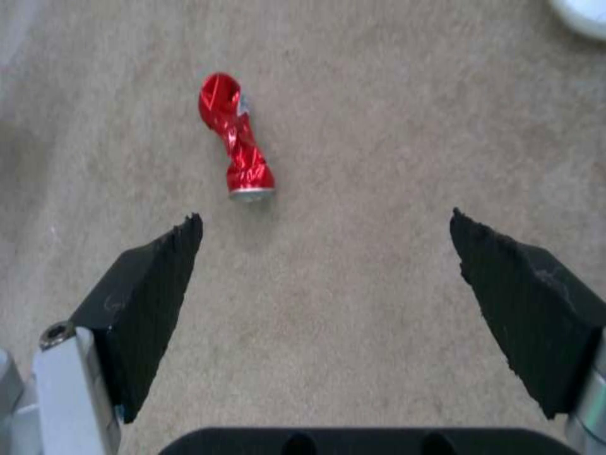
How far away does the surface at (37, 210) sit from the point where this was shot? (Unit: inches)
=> 18 in
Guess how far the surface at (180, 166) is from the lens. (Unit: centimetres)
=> 41 cm
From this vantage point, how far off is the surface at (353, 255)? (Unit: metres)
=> 0.34 m
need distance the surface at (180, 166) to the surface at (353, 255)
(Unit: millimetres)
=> 245 mm
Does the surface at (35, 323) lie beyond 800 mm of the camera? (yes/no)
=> No
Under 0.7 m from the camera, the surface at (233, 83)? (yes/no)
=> Yes
